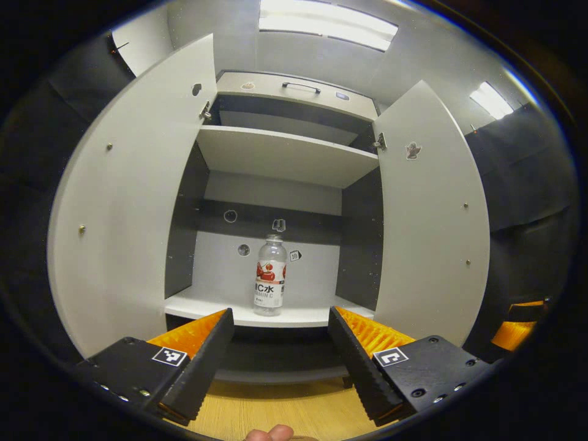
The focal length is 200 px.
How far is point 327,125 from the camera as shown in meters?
0.525

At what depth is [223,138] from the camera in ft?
1.303

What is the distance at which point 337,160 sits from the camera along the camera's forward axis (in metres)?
0.477

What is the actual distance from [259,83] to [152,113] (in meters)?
0.399

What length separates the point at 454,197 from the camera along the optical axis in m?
0.233

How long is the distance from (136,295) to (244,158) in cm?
44.4

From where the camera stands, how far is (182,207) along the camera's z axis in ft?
1.254

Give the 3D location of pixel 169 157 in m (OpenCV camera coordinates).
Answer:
(-0.189, -0.111, 0.246)

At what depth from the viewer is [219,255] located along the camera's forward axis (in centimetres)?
54.6

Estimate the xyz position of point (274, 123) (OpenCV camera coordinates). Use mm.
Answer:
(-56, -333, 531)

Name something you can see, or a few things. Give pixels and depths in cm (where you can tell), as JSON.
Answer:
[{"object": "clear bottle", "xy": [269, 275]}, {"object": "handle", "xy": [301, 87], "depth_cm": 44.7}]

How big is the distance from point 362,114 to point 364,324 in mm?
568

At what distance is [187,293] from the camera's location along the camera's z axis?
422 millimetres

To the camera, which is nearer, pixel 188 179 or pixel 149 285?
pixel 149 285

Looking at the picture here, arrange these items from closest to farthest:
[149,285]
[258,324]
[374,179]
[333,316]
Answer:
[333,316]
[149,285]
[258,324]
[374,179]

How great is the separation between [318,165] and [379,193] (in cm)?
18.3

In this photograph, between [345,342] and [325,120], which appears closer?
[345,342]

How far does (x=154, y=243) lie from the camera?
0.234 metres
